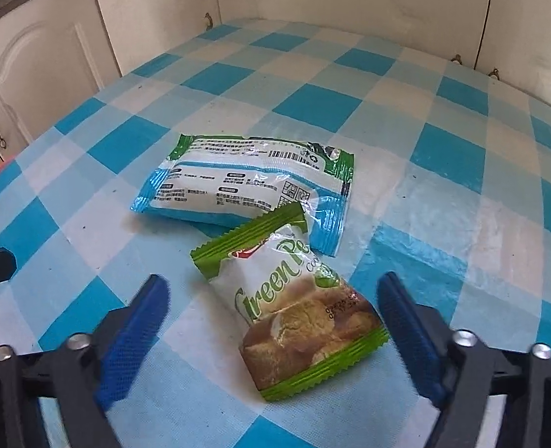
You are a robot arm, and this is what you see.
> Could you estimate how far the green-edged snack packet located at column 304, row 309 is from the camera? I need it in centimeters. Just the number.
11.8
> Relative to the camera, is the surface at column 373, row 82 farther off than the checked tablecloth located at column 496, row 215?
Yes
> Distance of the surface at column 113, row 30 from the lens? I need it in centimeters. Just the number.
57.7
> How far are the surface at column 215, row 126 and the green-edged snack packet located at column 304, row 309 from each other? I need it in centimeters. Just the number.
15.9
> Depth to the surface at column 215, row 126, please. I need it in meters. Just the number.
0.220
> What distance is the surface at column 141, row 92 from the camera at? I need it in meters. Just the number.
0.267
